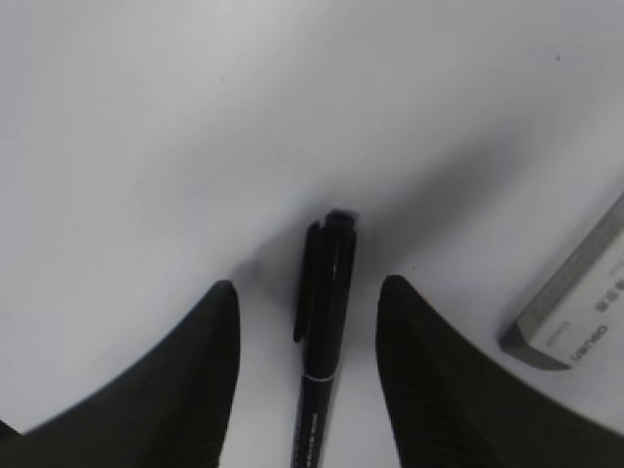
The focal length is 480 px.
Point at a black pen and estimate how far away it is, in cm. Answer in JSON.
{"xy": [326, 322], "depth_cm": 12.9}
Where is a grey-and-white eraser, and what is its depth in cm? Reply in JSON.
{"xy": [576, 303], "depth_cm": 11.7}
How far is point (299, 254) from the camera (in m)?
0.130
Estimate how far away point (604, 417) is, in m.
0.142
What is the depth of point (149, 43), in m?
0.112
